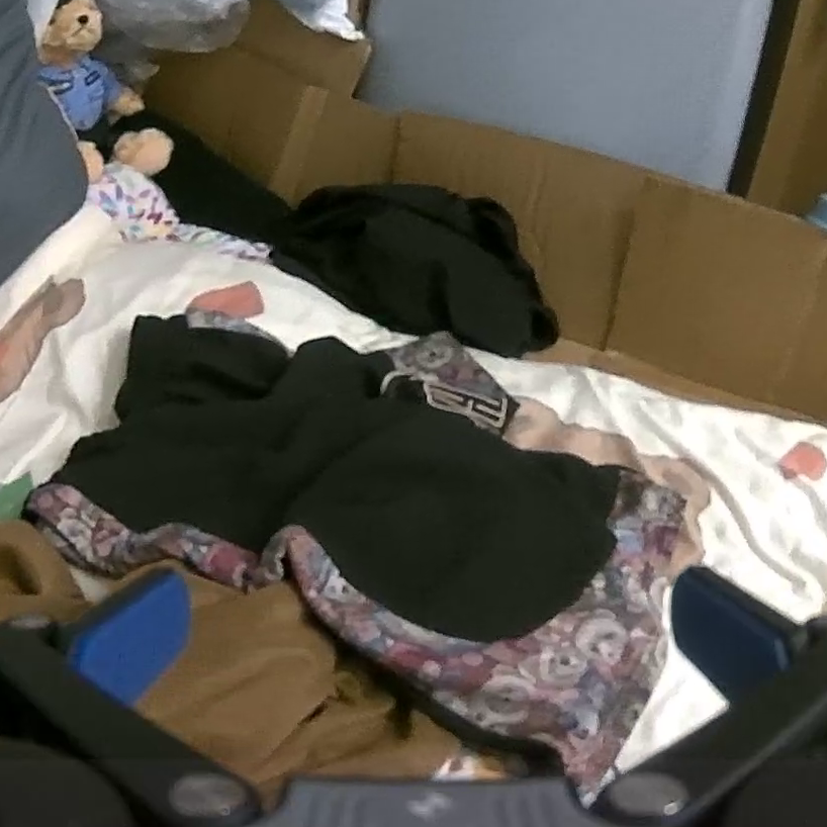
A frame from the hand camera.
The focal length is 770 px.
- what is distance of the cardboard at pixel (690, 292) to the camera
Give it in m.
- 0.807 metres.
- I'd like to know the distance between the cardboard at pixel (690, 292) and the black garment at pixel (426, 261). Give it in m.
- 0.294 metres.
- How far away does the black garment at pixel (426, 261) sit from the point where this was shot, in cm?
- 77.2 centimetres.
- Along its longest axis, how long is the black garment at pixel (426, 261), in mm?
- 300 millimetres.
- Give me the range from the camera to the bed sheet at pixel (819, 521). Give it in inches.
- 24.4 inches.
